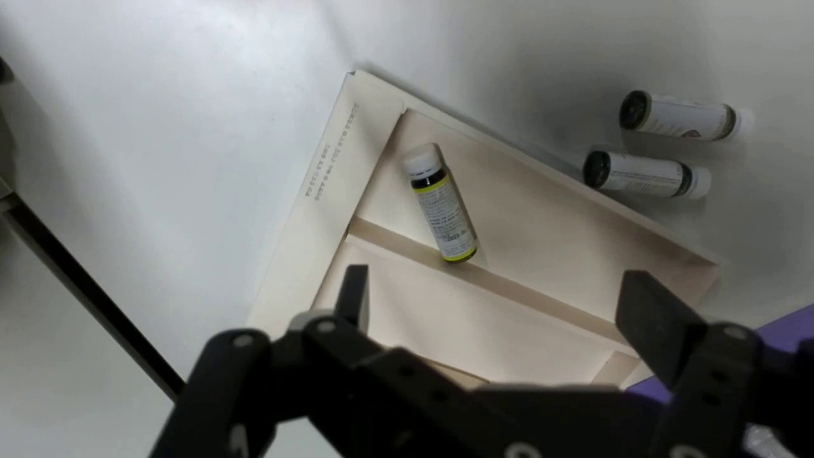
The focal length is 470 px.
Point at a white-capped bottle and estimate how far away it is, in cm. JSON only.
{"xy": [445, 213], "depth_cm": 29.2}
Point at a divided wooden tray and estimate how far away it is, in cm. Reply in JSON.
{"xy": [540, 238], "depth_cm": 33.0}
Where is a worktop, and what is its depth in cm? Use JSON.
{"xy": [203, 121], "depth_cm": 28.3}
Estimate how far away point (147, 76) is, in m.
0.270
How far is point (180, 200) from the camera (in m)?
0.302
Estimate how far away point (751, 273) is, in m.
0.363
